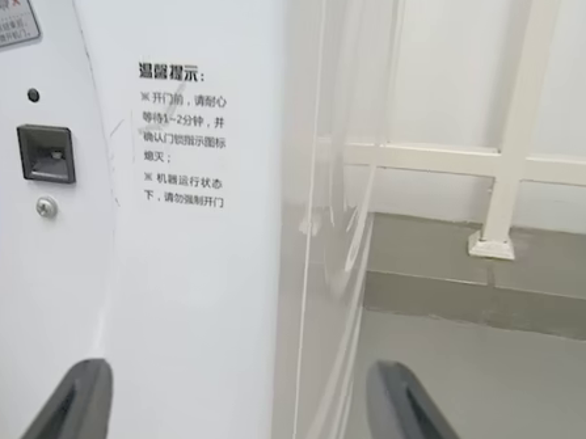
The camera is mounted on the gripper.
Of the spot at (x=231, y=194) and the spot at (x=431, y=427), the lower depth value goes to the spot at (x=431, y=427).
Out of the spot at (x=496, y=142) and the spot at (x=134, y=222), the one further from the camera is the spot at (x=496, y=142).
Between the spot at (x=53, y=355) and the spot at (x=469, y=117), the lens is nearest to the spot at (x=53, y=355).
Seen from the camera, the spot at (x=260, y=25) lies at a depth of 184 millimetres.
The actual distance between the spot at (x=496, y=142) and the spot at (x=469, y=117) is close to 56 millimetres.
